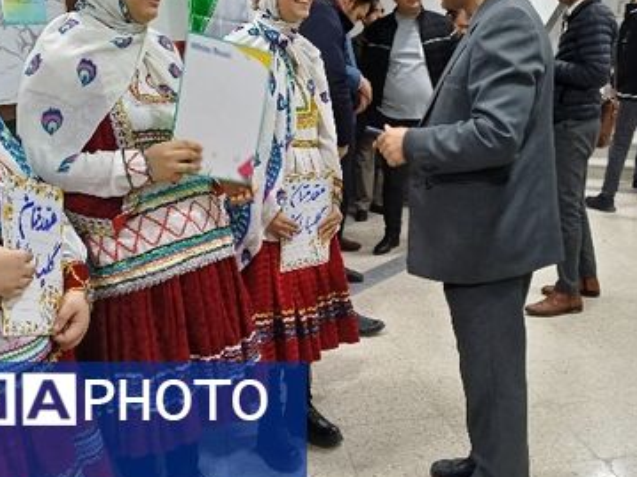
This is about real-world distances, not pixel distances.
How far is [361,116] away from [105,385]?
3401mm

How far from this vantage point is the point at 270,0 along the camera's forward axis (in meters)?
2.08

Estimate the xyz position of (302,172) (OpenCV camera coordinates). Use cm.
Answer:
(-5, -19, 211)

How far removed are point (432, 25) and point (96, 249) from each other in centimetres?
330

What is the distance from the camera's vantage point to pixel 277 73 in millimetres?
2023

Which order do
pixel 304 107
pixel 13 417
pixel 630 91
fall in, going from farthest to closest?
pixel 630 91 → pixel 304 107 → pixel 13 417

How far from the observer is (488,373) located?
70.3 inches

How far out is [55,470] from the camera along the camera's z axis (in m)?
1.44

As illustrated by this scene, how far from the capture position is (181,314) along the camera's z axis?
1709mm

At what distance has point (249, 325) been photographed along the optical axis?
1.87 m

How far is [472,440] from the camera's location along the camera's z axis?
6.26ft

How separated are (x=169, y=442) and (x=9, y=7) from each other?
4.68ft

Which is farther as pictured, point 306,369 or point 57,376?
point 306,369

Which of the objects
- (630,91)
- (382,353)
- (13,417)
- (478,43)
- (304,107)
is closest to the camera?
(13,417)

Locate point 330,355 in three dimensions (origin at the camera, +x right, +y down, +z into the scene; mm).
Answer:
(52, 485, 3023)

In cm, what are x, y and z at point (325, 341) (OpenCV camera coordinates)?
(2, 32, 230)

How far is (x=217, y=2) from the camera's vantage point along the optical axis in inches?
121

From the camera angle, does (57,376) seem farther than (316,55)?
No

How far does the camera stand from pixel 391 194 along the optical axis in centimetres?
451

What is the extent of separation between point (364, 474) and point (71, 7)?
1.81m

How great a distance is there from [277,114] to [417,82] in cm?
252

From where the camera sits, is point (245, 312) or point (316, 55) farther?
point (316, 55)

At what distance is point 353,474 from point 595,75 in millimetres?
1941
